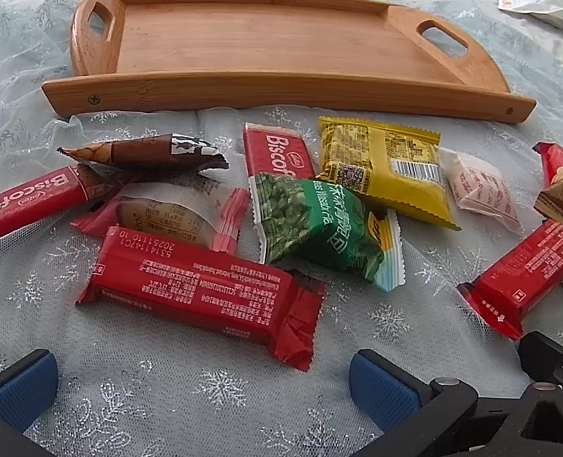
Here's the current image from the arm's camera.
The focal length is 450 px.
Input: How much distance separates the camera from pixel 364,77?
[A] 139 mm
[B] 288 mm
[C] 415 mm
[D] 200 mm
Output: B
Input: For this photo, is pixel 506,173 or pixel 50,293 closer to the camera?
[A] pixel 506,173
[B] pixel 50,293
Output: B
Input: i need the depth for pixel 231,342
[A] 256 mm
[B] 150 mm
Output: B
